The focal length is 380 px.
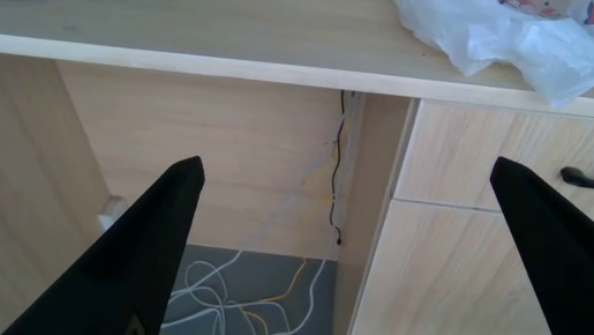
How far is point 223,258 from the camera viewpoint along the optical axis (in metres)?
1.30

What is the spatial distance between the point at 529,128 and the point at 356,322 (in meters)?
0.43

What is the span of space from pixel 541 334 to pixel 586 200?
31.2 cm

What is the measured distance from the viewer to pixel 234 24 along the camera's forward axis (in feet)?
1.39

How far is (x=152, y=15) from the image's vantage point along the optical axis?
43.6 cm

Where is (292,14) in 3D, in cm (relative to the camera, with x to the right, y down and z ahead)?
(-0.3, -17.8, 45.7)

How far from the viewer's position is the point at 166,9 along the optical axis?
0.45 m

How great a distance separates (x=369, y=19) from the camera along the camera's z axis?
454mm

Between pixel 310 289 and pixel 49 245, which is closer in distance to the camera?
pixel 49 245

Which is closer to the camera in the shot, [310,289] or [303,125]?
[303,125]

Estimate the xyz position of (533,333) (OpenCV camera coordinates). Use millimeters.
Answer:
(394, 275, 595)

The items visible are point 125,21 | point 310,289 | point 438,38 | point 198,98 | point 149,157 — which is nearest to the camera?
point 438,38

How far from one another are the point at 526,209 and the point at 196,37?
361 mm

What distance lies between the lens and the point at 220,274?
1258 millimetres

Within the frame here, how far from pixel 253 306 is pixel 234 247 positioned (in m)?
0.22

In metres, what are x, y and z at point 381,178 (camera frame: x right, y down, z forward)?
(0.115, 0.016, 0.505)

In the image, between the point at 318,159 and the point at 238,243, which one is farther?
the point at 238,243

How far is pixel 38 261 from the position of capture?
3.210 feet

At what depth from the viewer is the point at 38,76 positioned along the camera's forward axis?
0.91 meters

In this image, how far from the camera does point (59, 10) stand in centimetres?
43.3

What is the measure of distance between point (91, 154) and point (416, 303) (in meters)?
0.96

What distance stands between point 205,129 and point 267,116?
0.17 metres

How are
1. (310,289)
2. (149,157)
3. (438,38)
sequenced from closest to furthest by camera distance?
(438,38) → (149,157) → (310,289)
